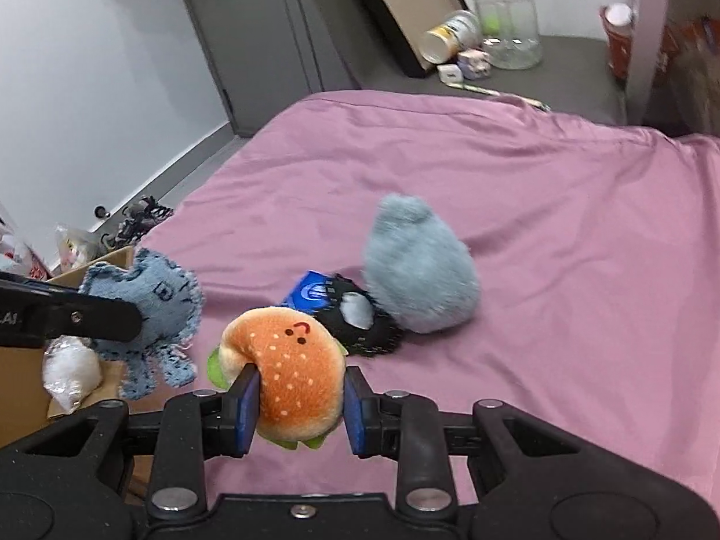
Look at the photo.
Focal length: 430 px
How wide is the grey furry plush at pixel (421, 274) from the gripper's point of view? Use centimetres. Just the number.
9.4
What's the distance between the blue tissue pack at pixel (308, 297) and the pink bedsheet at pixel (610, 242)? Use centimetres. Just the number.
26.6
